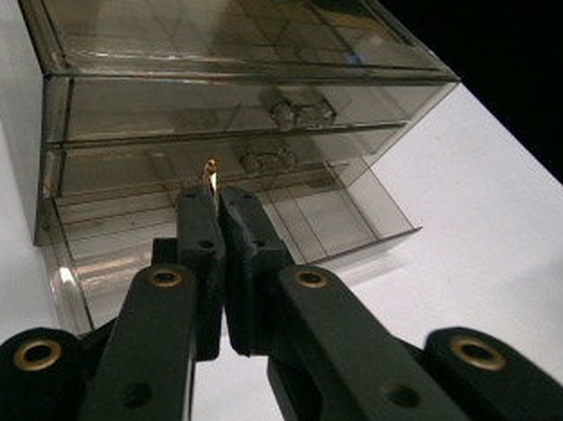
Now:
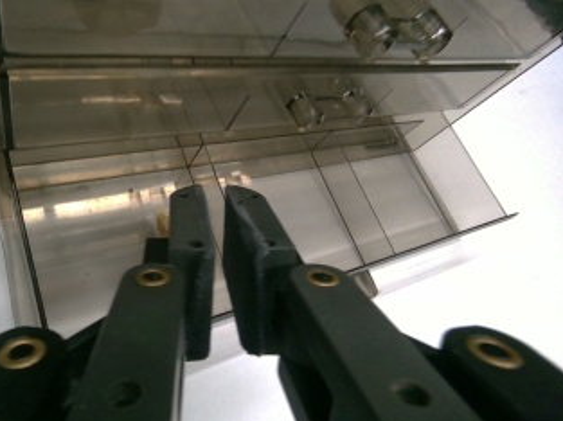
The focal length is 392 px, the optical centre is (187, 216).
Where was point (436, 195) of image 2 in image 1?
[367, 219]
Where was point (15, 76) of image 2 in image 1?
[70, 154]
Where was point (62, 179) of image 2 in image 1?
[83, 216]
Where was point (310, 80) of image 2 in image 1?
[253, 143]
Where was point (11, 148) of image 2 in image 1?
[58, 196]
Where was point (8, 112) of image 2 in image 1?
[62, 173]
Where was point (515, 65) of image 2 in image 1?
[403, 124]
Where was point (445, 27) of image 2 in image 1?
[332, 110]
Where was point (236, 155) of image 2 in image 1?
hidden
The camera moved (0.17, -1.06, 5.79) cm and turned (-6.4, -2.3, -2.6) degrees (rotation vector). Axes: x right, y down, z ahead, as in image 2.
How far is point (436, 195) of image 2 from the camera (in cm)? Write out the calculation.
In image 1: (367, 219)
Lens distortion: small
Without the rotation = (367, 219) rotated by (6.4, 2.3, 2.6) degrees = (388, 183)
Parallax in x = 388 - 436 = -48 px
Pixels from centre = 388 - 187 = 201 px
Depth = (focal length * move right - pixels from centre * move ahead) / parallax = (392 * 0.17 - 201 * 5.79) / (-48) = (66.64 - 1163.79) / (-48) = -1097.15 / (-48) = 22.9 cm
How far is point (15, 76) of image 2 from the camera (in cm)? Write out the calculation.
In image 1: (70, 154)
Lens distortion: small
Without the rotation = (70, 154) rotated by (6.4, 2.3, 2.6) degrees = (88, 104)
Parallax in x = 88 - 15 = 73 px
Pixels from centre = 88 - 187 = -99 px
Depth = (focal length * move right - pixels from centre * move ahead) / parallax = (392 * 0.17 - (-99) * 5.79) / 73 = (66.64 - (-573.21)) / 73 = 639.85 / 73 = 8.8 cm
